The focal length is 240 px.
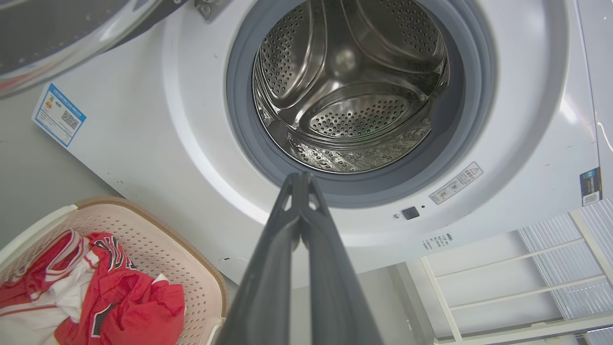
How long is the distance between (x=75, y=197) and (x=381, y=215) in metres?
0.56

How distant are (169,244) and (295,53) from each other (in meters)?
0.56

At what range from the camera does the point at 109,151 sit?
0.40 metres

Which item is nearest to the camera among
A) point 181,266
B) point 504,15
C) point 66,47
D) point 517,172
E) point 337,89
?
point 66,47

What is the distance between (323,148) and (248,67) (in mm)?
492

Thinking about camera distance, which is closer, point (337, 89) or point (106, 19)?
point (106, 19)

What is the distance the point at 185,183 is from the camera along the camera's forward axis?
414mm

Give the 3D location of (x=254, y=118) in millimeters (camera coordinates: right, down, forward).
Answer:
(-81, -78, 380)

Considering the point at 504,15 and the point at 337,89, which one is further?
the point at 337,89

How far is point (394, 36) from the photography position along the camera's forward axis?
58.6 centimetres

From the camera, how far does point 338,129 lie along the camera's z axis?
2.517 ft

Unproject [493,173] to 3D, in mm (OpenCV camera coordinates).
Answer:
(272, 9, 331)

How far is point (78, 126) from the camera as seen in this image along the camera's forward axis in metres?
0.38

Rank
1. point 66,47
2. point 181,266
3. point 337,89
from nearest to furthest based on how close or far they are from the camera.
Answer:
1. point 66,47
2. point 181,266
3. point 337,89

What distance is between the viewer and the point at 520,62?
0.829 ft

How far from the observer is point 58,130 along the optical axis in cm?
39.7

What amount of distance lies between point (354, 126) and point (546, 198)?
0.50 metres

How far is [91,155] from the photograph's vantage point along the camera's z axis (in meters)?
0.42

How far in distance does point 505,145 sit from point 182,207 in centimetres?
53.8

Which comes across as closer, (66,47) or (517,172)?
(66,47)

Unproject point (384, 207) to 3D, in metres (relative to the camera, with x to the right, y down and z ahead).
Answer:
(0.138, 0.069, 0.403)

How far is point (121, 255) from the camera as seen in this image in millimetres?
393

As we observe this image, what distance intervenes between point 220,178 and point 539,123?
465 millimetres
